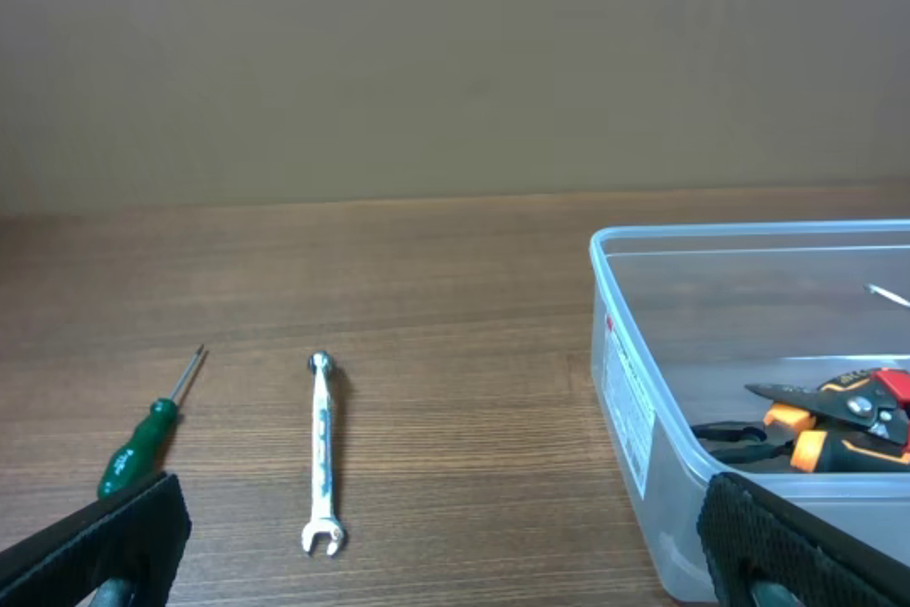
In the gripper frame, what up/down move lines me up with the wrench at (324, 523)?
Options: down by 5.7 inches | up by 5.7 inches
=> down by 5.7 inches
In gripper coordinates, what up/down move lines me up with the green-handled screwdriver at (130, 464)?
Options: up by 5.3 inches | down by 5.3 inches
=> down by 5.3 inches
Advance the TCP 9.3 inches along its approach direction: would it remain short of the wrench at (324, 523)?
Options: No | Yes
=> No
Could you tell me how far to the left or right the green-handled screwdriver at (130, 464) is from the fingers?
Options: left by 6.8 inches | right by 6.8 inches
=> left by 6.8 inches
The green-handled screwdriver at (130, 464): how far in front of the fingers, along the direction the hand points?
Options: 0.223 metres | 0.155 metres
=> 0.155 metres
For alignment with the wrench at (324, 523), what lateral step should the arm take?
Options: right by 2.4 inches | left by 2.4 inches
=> left by 2.4 inches
